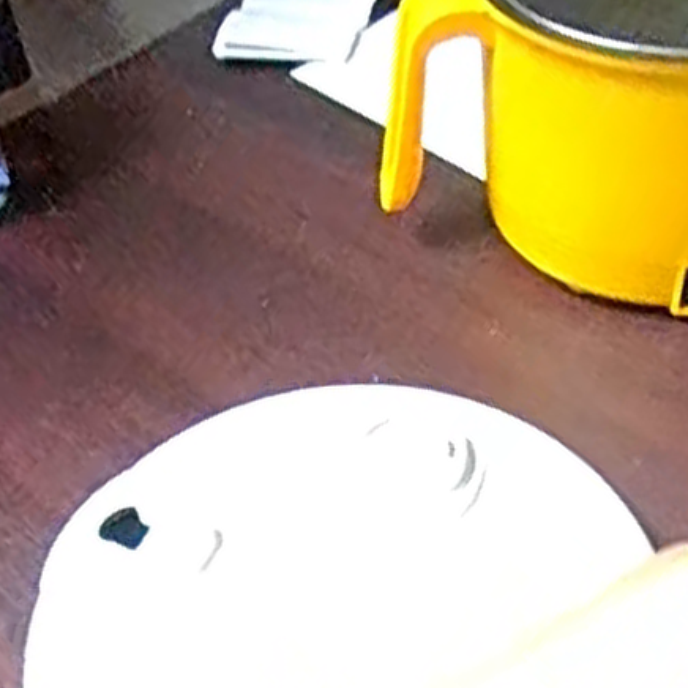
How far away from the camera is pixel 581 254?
0.52 meters

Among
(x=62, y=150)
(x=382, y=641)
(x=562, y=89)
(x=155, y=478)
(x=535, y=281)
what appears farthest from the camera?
(x=62, y=150)

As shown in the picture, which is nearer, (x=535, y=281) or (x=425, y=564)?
(x=425, y=564)

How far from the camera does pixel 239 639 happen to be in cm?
39.2

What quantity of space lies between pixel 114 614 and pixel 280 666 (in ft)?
0.19

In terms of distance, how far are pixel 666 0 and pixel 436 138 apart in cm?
12.0

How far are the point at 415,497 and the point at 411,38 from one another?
19.7cm

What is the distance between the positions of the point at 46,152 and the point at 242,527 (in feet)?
1.03

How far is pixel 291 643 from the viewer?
1.281 feet

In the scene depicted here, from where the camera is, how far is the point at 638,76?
0.46m

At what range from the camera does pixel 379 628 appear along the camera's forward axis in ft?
1.28

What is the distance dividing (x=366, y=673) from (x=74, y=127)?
1.292ft

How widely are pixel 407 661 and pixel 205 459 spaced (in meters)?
0.10

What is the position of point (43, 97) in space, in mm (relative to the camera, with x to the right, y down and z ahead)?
(-163, -133, 676)

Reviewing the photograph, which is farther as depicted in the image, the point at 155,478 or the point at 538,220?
the point at 538,220

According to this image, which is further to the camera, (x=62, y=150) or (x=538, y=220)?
(x=62, y=150)

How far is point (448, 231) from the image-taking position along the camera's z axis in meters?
0.56

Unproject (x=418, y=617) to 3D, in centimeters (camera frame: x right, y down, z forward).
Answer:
(2.4, 8.8, 39.2)

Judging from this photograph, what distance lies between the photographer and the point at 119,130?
670 millimetres

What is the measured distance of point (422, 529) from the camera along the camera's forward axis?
0.40 metres

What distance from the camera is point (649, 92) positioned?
465 mm

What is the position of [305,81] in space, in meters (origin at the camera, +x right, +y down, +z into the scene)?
(-0.021, -0.140, 0.668)

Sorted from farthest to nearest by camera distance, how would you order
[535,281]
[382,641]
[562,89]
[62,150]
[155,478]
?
[62,150] > [535,281] > [562,89] > [155,478] > [382,641]
